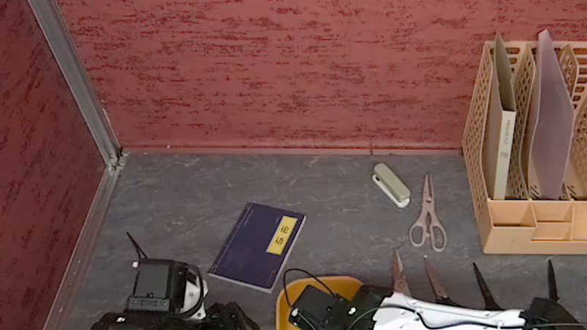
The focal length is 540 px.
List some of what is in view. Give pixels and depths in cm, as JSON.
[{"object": "pink handled scissors", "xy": [429, 230], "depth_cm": 108.4}, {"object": "white book in organizer", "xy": [505, 116], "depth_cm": 88.0}, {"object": "beige stapler", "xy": [383, 178], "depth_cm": 114.7}, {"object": "dark blue book", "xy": [253, 254], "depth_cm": 104.6}, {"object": "beige plastic file organizer", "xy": [552, 139], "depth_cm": 104.8}, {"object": "grey folder in organizer", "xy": [551, 138], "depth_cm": 104.7}]
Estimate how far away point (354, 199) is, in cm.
115.1
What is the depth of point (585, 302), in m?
1.000
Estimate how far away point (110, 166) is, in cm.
126.5
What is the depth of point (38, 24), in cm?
98.0
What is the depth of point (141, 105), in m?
1.173
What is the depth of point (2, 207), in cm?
88.4
